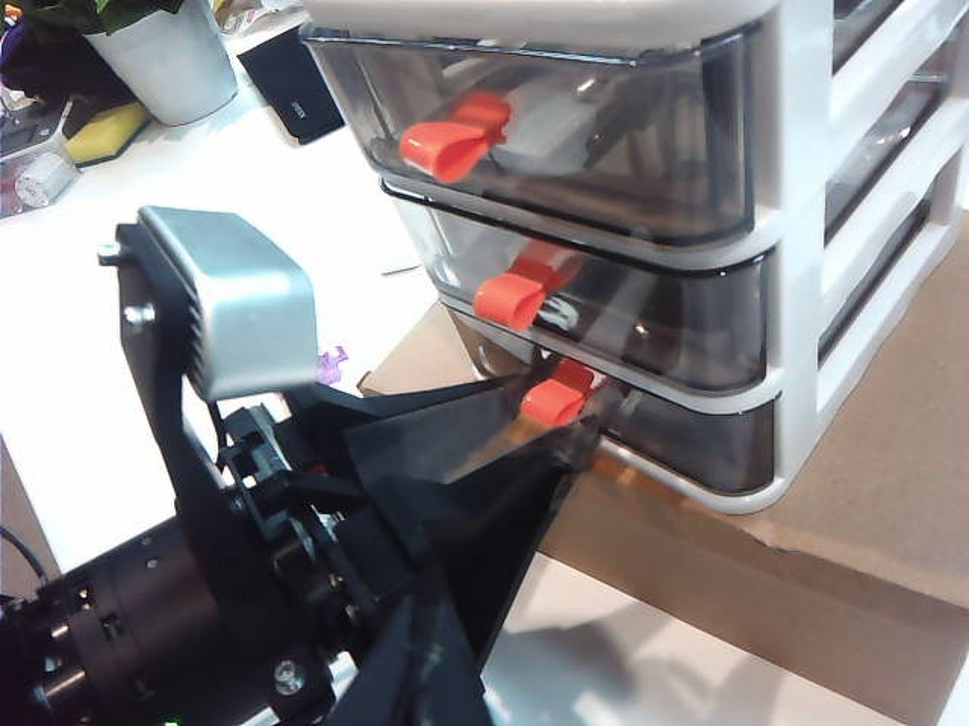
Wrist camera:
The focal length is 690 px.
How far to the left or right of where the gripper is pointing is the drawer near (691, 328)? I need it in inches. Looks like 2.2 in to the right.
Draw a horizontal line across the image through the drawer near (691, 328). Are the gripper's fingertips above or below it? In the image, the gripper's fingertips are below the drawer near (691, 328).
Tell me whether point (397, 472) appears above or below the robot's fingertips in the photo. Point (397, 472) appears above the robot's fingertips in the photo.
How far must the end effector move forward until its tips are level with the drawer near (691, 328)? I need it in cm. It's 8.7 cm.
